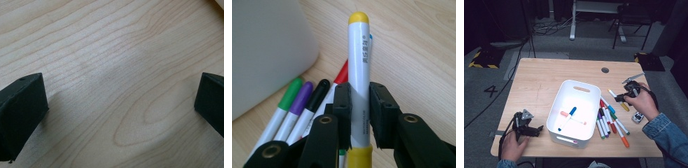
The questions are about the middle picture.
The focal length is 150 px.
Depth-wise, the spot at pixel (276, 126) or the yellow marker at pixel (359, 76): which comes first?

The yellow marker at pixel (359, 76)

depth of the spot at pixel (270, 136)

0.20 m

The spot at pixel (243, 114) and the spot at pixel (248, 17): which of them is farther from the lens?

The spot at pixel (243, 114)

what's the real distance the spot at pixel (243, 114) to the spot at pixel (248, 17)

0.17 m

Please give distance of the yellow marker at pixel (359, 76) from the spot at pixel (246, 16).

0.08 m

closer one? the spot at pixel (246, 16) / the spot at pixel (244, 129)

The spot at pixel (246, 16)

